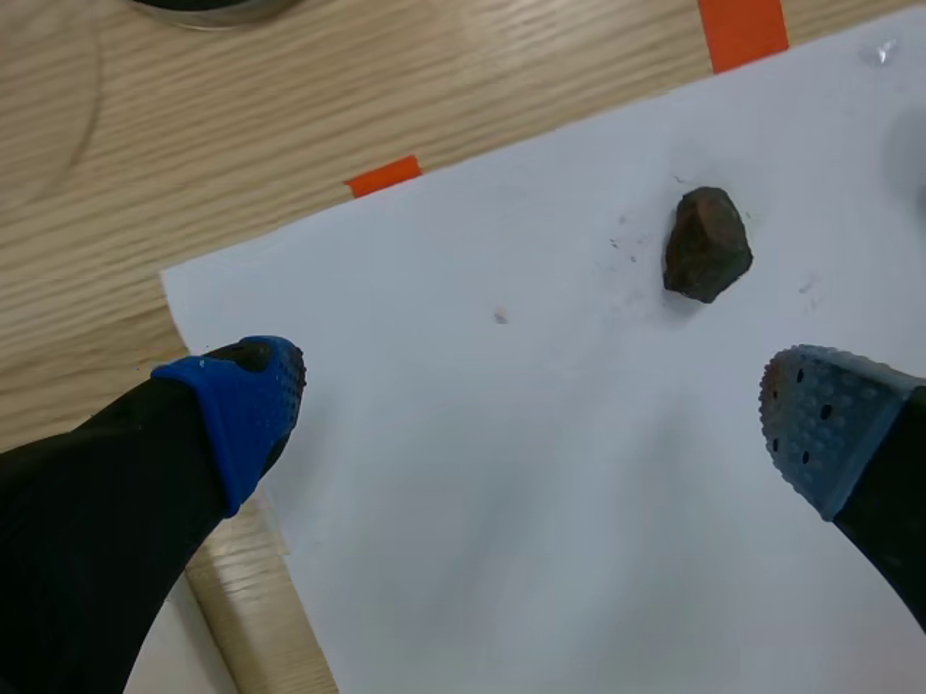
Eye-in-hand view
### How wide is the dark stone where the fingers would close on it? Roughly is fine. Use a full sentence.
The physical width of the dark stone comes out to 2 cm.

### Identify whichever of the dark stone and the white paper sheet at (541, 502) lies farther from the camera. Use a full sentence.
Out of the dark stone and the white paper sheet, the one further from the camera is the white paper sheet.

